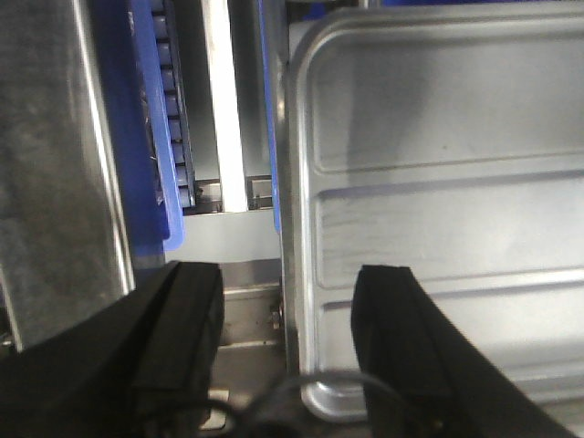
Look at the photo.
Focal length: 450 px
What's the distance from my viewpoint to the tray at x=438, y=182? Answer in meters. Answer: 0.156m
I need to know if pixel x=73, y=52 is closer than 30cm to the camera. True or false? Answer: True
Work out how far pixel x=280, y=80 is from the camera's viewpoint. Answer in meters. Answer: 0.139m
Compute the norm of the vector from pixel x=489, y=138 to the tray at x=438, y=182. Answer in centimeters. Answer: 2.2cm
